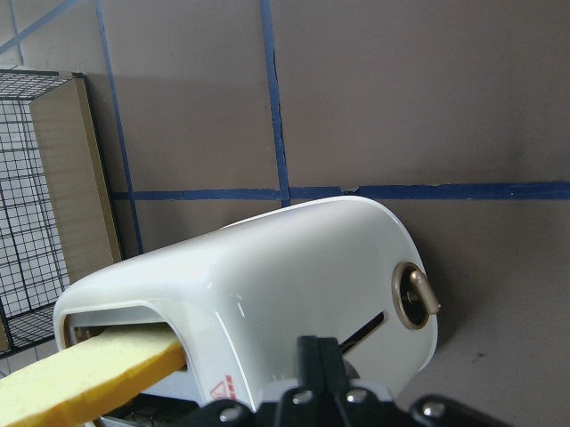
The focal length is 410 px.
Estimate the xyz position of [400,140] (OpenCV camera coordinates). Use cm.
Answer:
(7.5, -4.9, 27.5)

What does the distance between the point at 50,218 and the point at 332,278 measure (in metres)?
0.582

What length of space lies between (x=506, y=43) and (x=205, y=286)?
205mm

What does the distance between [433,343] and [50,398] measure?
0.703 ft

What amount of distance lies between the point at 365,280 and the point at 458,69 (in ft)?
0.448

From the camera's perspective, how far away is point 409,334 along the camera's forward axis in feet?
0.780

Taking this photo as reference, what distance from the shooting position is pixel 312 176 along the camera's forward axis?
12.86 inches

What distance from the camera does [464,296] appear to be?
27.0 cm

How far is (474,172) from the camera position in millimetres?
250

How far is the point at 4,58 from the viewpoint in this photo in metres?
0.657

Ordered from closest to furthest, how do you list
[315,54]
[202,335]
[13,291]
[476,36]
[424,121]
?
[202,335] < [476,36] < [424,121] < [315,54] < [13,291]

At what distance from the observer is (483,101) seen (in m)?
0.239

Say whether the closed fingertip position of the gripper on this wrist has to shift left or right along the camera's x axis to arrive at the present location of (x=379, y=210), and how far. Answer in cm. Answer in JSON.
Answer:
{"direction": "right", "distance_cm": 4.9}

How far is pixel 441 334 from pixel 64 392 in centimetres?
22.9

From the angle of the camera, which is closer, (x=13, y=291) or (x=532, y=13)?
(x=532, y=13)

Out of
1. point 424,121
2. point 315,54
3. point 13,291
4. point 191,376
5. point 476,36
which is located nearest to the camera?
point 191,376

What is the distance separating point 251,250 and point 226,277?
21mm

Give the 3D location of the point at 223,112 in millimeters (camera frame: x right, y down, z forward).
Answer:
(-58, -91, 374)

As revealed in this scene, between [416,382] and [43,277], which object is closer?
[416,382]

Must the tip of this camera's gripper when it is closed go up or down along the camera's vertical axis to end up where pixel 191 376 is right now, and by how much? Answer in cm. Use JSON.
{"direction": "down", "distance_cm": 2.2}

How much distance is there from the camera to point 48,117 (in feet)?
1.857

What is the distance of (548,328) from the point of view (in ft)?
0.795

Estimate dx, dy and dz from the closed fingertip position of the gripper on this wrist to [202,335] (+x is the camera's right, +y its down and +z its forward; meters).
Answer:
(-0.049, -0.004, 0.022)

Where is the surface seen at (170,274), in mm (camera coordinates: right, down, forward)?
(-56, 29, 199)

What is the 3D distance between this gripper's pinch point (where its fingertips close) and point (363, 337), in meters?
0.059

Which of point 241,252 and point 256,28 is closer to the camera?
point 241,252

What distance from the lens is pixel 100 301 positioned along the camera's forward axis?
237mm
